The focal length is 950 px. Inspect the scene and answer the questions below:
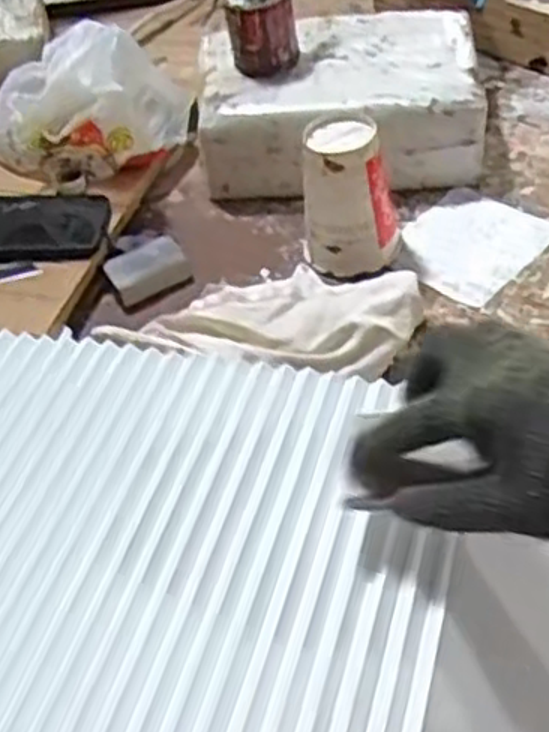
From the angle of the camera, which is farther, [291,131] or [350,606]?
[291,131]

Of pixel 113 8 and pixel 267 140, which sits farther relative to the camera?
pixel 113 8

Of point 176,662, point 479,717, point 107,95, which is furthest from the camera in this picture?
point 107,95

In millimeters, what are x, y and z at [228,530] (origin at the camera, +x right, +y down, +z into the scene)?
(-26, 93, 555)

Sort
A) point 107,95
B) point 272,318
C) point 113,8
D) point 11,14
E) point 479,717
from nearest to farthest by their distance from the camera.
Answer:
point 479,717 → point 272,318 → point 107,95 → point 11,14 → point 113,8

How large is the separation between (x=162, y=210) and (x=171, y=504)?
42.8 cm

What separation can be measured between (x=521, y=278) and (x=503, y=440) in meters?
0.390

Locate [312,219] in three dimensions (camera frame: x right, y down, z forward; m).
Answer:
(0.033, -0.125, 0.799)

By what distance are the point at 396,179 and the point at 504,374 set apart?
1.575 ft

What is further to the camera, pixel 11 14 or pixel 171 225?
pixel 11 14

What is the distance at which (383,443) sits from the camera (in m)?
0.472

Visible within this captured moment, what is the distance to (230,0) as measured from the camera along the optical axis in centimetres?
85.0

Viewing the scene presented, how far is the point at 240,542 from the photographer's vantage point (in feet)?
1.794

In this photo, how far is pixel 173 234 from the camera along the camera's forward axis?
2.932 ft

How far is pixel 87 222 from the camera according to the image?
884mm

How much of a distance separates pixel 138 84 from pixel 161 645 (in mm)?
594

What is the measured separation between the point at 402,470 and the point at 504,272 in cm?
36.5

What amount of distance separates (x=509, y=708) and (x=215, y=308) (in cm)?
36.5

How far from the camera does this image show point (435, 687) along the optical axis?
0.453m

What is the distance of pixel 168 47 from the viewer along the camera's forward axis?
42.43 inches

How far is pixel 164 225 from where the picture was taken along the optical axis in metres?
0.906

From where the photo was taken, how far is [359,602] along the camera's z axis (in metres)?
0.490

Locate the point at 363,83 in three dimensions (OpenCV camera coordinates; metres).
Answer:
(0.082, -0.262, 0.856)
